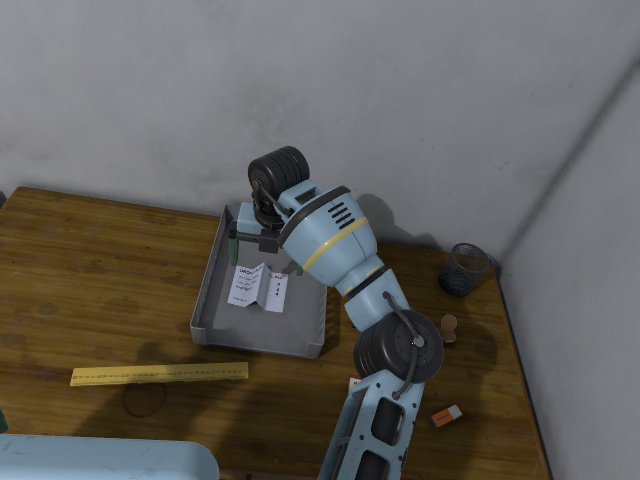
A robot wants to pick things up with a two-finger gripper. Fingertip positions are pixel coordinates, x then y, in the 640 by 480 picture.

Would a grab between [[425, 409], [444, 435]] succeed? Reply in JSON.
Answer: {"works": true}

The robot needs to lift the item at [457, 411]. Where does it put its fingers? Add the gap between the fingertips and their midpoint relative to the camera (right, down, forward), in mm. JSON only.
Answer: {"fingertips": [[439, 405], [454, 427]], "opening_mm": 48, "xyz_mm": [243, 339, 896]}

